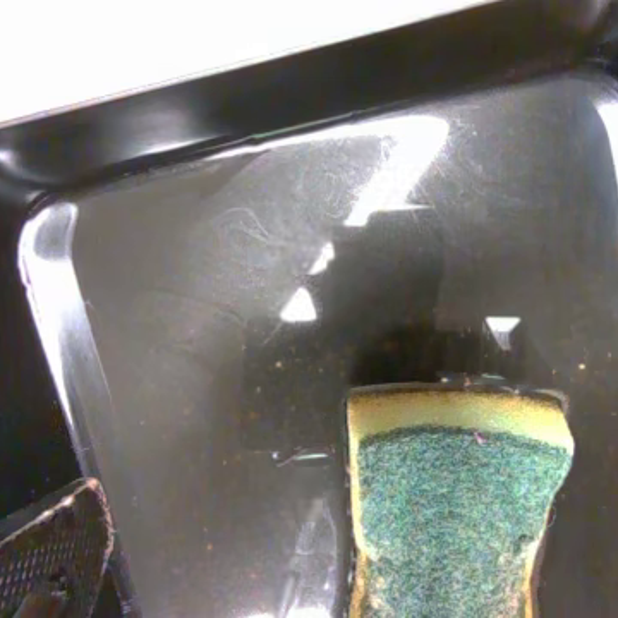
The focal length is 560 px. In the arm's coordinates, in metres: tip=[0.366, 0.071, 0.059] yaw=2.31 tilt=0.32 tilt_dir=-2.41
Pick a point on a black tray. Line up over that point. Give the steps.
Black tray: at (215, 248)
Going straight down, the gripper lands at: (372, 447)
Offset right in the picture ≈ -0.043 m
Offset up in the picture ≈ 0.045 m
Picture right, in the arm's axes = (cos(yaw), sin(yaw)) = (cos(2.31), sin(2.31)) = (-0.674, 0.739)
Picture up, in the arm's axes = (-sin(yaw), cos(yaw)) = (-0.739, -0.674)
Move = offset right × picture right + offset up × picture up = -0.043 × (-0.674, 0.739) + 0.045 × (-0.739, -0.674) = (-0.004, -0.062) m
New position = tip + move = (0.366, 0.071) + (-0.004, -0.062) = (0.362, 0.009) m
Length of the move = √((-0.004)² + (-0.062)²) = 0.062 m
Already lined up (within 0.02 m)? 0.062 ≥ 0.02, so no
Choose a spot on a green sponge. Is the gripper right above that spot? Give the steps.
Green sponge: at (459, 452)
Going straight down, the gripper lands at: (372, 447)
Offset right in the picture ≈ 0.019 m
Offset up in the picture ≈ -0.001 m
Picture right, in the arm's axes = (cos(yaw), sin(yaw)) = (cos(2.31), sin(2.31)) = (-0.674, 0.739)
Picture up, in the arm's axes = (-sin(yaw), cos(yaw)) = (-0.739, -0.674)
Move = offset right × picture right + offset up × picture up = 0.019 × (-0.674, 0.739) + (-0.001) × (-0.739, -0.674) = (-0.012, 0.015) m
New position = tip + move = (0.366, 0.071) + (-0.012, 0.015) = (0.354, 0.086) m
Length of the move = √((-0.012)² + 0.015²) = 0.019 m
Lined up (within 0.02 m)? 0.019 < 0.02, so yes
